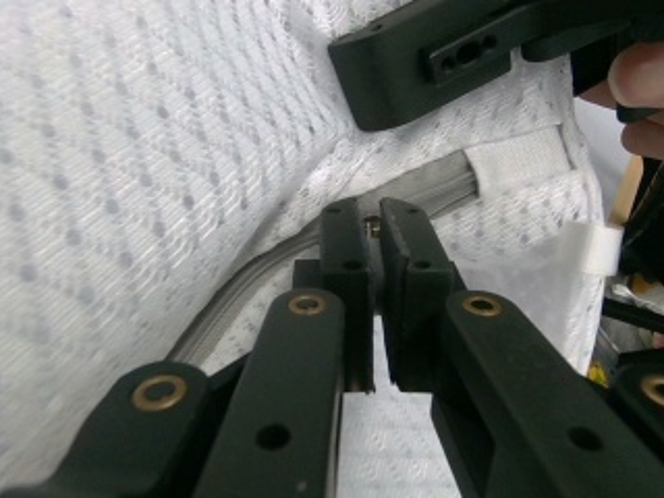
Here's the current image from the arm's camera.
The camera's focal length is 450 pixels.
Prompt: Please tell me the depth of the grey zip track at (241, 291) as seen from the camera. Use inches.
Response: about 4.0 in

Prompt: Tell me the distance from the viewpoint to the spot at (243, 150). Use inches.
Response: about 4.5 in

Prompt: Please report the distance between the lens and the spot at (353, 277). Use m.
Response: about 0.084 m

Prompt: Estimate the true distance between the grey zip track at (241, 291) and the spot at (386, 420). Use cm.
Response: about 5.0 cm

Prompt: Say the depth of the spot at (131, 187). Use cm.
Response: about 10.2 cm

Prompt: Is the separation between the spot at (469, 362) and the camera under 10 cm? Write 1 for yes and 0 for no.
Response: 1

